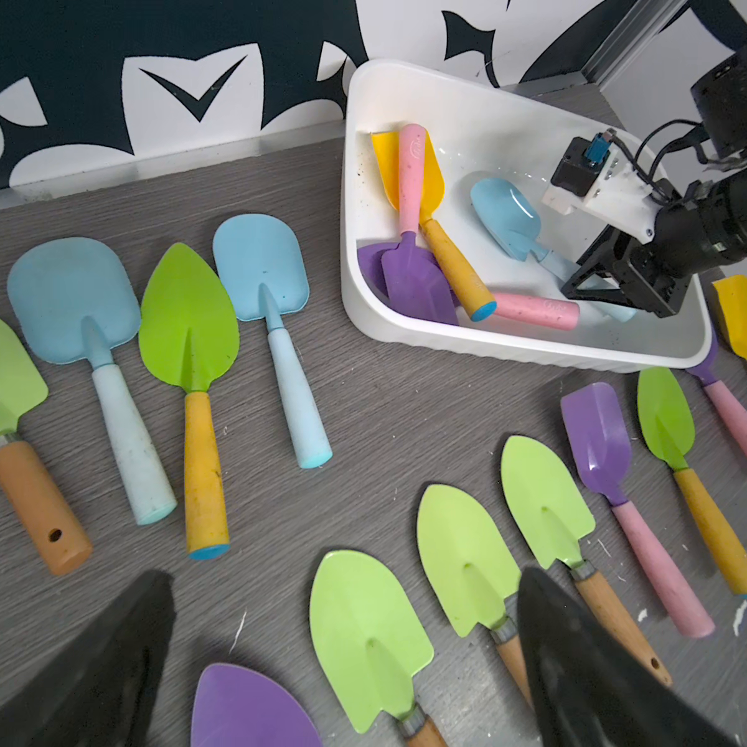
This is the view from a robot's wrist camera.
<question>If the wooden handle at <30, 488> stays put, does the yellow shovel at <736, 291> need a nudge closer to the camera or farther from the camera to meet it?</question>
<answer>closer</answer>
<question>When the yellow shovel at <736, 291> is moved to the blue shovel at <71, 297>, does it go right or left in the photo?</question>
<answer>left</answer>
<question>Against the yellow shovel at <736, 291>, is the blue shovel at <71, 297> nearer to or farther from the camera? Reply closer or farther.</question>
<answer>closer</answer>
